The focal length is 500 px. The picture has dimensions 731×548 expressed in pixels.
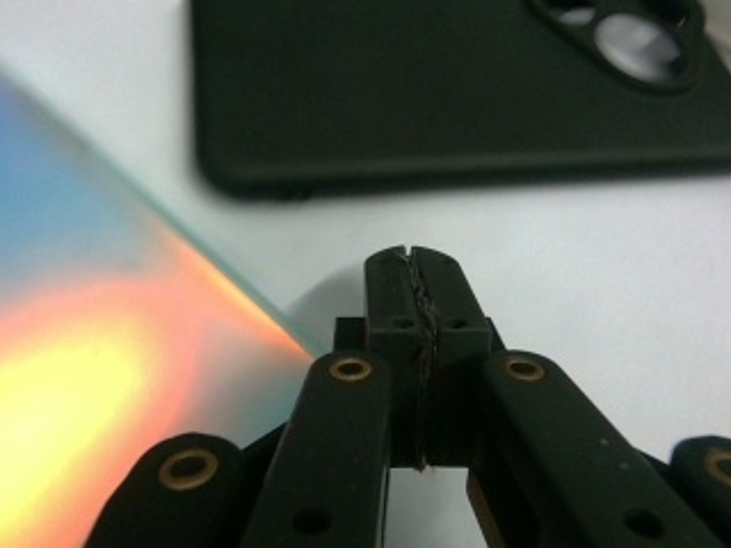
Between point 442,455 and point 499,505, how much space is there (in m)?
0.01

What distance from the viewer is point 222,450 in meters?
0.06

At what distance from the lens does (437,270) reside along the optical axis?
9.8cm

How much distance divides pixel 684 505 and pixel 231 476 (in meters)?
0.05

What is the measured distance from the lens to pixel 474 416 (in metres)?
0.08

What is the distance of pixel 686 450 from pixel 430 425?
0.117ft

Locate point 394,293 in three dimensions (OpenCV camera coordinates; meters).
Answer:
(0.005, 0.004, 0.092)

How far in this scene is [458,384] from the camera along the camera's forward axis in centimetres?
8.0

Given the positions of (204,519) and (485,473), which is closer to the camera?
(204,519)

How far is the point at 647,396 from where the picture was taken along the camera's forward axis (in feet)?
0.48

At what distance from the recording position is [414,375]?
8.1 cm

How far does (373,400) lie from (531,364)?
0.03 metres

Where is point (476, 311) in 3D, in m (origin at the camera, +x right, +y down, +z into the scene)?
(0.019, 0.006, 0.084)

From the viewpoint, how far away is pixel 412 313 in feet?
0.28

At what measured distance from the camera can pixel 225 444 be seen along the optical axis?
0.06m

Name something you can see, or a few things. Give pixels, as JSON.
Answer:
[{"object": "black phone case", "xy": [448, 92]}, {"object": "blue-to-yellow iridescent phone case", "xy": [23, 309]}]
